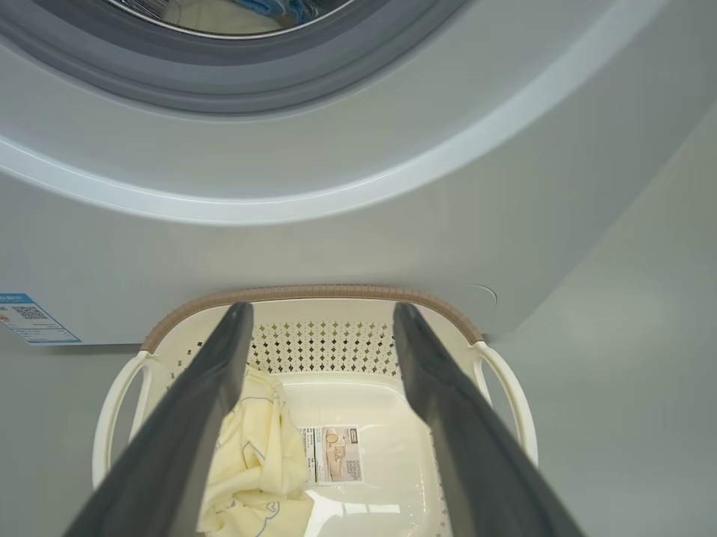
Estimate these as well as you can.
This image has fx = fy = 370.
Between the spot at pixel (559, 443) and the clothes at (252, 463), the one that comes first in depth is the clothes at (252, 463).
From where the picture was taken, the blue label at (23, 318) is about 34.1 cm away.
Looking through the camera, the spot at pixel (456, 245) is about 31.8 cm away.
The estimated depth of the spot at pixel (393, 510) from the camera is 36.1 cm.
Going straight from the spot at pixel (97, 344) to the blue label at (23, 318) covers 9.5 cm.
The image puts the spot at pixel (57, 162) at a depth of 22.4 cm.
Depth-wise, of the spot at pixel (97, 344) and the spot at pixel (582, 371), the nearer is the spot at pixel (97, 344).
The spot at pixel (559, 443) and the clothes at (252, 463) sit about 33.9 cm from each other.
